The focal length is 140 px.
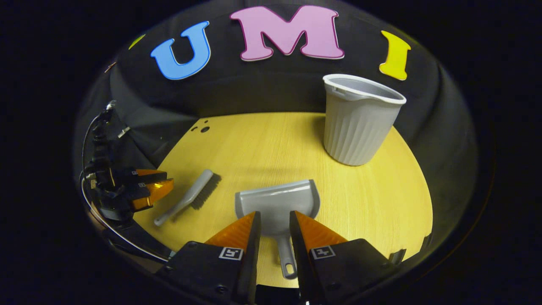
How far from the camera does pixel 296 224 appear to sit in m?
0.114

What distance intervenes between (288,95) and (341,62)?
0.874 feet

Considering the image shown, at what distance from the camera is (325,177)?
336mm

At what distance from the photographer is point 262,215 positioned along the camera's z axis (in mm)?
280

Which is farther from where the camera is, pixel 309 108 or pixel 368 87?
pixel 309 108

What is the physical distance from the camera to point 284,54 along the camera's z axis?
31.3 centimetres

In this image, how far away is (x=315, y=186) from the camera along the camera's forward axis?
0.956 ft

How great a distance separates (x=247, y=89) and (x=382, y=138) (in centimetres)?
51.0

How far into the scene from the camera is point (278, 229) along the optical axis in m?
0.252

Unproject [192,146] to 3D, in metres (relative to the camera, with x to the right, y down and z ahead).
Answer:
(-0.359, -0.049, 0.537)

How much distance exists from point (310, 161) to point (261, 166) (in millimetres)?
146

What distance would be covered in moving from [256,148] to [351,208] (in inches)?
13.95

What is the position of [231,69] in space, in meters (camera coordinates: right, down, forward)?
(-0.149, -0.364, 0.389)

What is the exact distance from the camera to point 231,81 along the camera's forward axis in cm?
45.0

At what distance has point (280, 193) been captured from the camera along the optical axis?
1.021 ft

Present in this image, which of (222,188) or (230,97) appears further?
(230,97)

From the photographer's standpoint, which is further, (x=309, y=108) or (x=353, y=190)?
(x=309, y=108)
